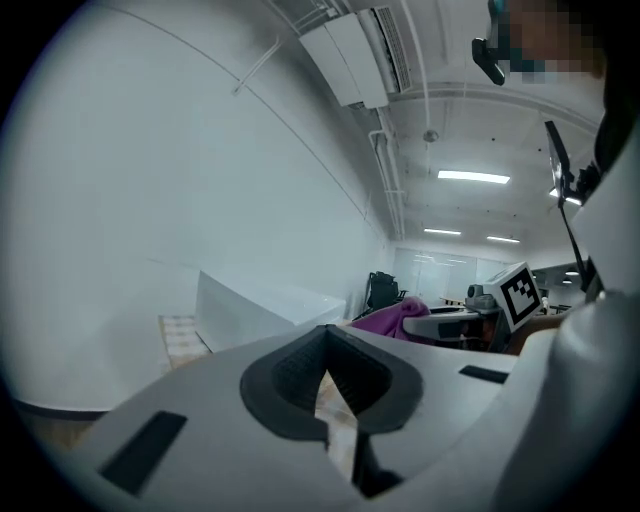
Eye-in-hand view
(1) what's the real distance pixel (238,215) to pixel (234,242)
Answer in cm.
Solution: 17 centimetres
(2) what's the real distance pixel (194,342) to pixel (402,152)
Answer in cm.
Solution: 385 centimetres
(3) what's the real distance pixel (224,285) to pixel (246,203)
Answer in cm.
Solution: 68 centimetres
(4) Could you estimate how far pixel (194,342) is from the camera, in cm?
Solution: 39 centimetres
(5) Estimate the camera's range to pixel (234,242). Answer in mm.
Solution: 838 millimetres
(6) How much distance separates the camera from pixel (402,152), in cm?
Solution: 255 centimetres
